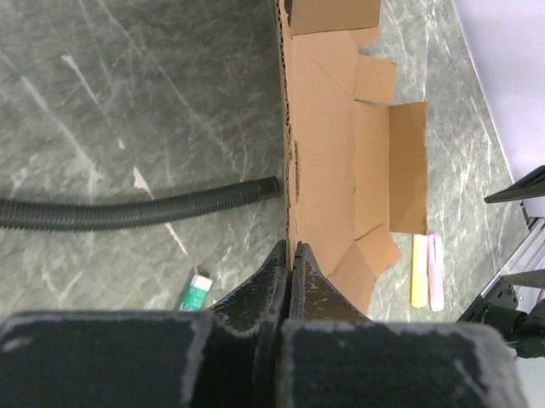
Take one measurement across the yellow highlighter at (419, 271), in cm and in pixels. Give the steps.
Actual span ≈ 10.8 cm
Edge pixels: (419, 235), (419, 307)
Apparent span = 307 - 235 = 72 px
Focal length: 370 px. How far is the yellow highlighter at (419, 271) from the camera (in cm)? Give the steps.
Depth = focal length × actual span / apparent span = 370 × 10.8 / 72 = 55.5 cm
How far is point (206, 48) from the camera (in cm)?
39.5
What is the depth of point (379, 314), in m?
0.51
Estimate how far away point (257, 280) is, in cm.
10.2
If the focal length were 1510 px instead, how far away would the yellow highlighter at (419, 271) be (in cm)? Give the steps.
Depth = focal length × actual span / apparent span = 1510 × 10.8 / 72 = 226.5 cm
